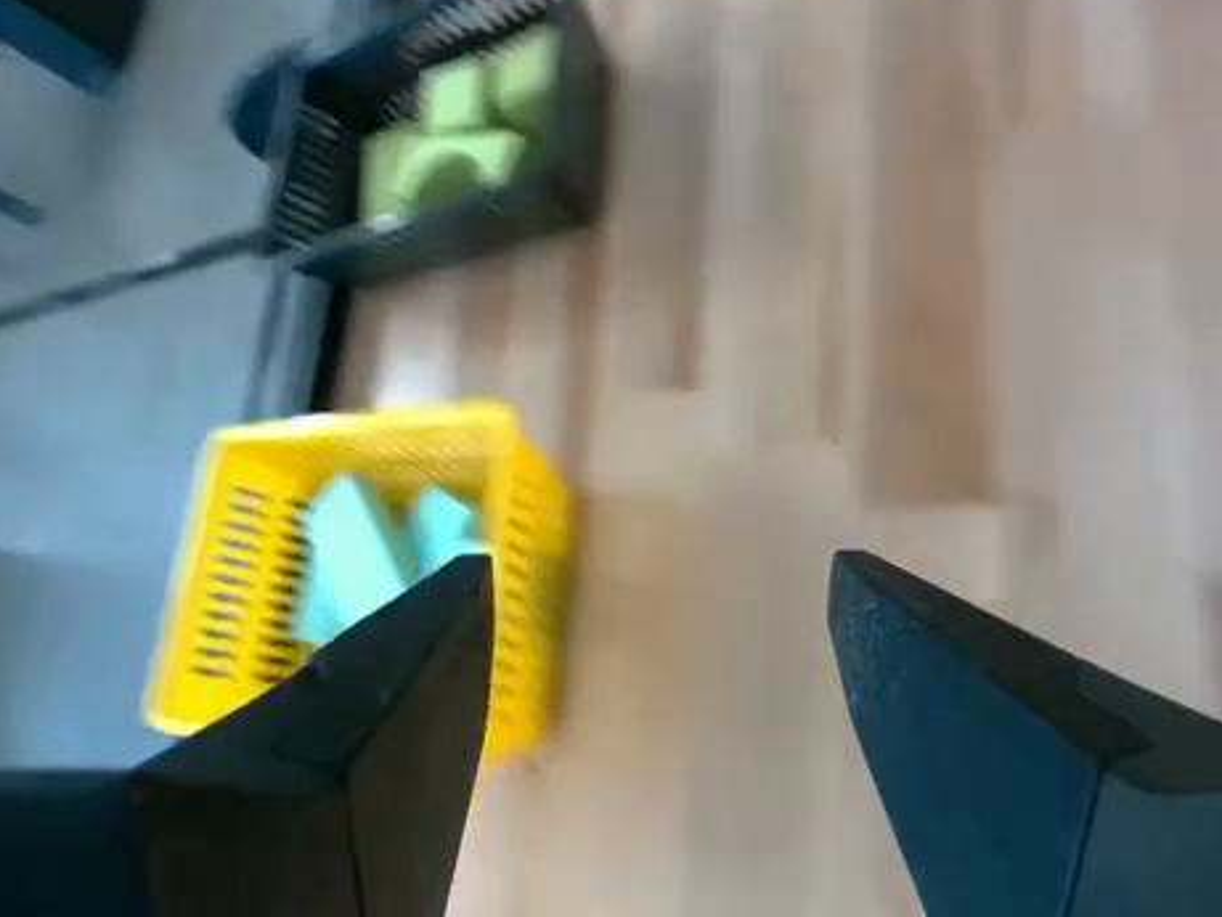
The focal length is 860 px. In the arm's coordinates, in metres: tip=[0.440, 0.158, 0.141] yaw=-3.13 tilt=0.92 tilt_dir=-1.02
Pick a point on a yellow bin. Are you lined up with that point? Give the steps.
Yellow bin: at (449, 443)
Going straight down, the gripper lands at: (953, 706)
Offset right in the image ≈ -0.136 m
Offset up in the image ≈ 0.089 m
Image right, in the arm's axes = (cos(yaw), sin(yaw)) = (cos(-3.13), sin(-3.13)) = (-1.000, -0.012)
Image up, in the arm's axes = (-sin(yaw), cos(yaw)) = (0.012, -1.000)
Move = offset right * image right + offset up * image up = -0.136 * (-1.000, -0.012) + 0.089 * (0.012, -1.000) = (0.137, -0.087) m
New position = tip + move = (0.440, 0.158) + (0.137, -0.087) = (0.577, 0.071) m
Distance to move = sqrt(0.137^2 + (-0.087)^2) = 0.162 m
Lined up (within 0.02 m)? 0.162 >= 0.02, so no
